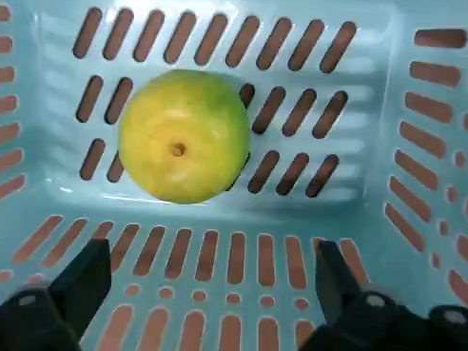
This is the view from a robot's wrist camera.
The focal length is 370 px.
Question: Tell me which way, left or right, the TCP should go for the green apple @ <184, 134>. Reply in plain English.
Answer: Relative to my fingers, the green apple @ <184, 134> is on my left.

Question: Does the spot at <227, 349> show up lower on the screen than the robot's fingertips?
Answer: Yes.

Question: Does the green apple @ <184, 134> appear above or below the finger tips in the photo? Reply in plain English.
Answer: The green apple @ <184, 134> appears above the finger tips in the photo.

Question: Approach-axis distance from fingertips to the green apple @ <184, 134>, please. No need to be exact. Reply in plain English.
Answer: Along where the gripper points, the separation between its tips and the green apple @ <184, 134> is 51 mm.

